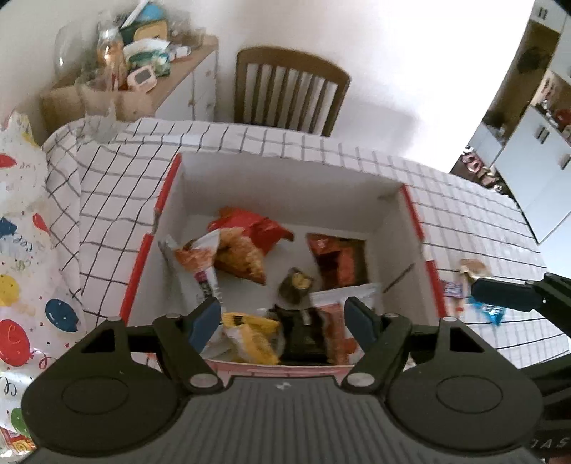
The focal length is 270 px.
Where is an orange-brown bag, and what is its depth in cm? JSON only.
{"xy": [337, 259], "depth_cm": 27.2}
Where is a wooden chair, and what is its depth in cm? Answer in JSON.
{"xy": [291, 96], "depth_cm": 95.4}
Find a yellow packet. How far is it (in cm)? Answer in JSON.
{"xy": [252, 330], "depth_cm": 22.4}
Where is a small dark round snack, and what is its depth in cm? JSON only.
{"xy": [296, 284], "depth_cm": 28.0}
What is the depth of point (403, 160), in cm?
51.2
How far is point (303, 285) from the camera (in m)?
0.281
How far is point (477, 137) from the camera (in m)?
2.108
